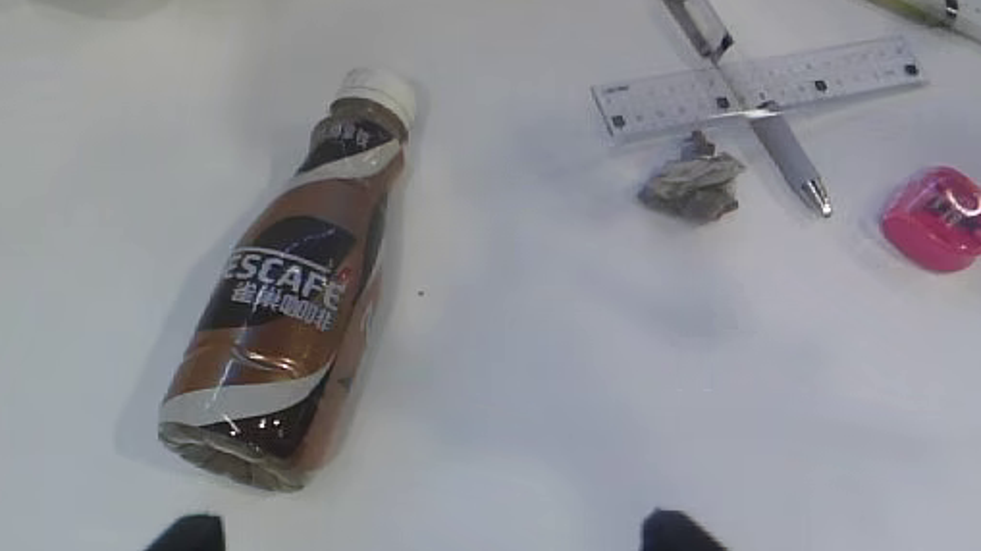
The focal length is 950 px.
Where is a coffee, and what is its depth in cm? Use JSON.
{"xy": [291, 286], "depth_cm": 31.9}
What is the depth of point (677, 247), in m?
0.395
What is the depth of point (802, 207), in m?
0.404
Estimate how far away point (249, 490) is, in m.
0.351
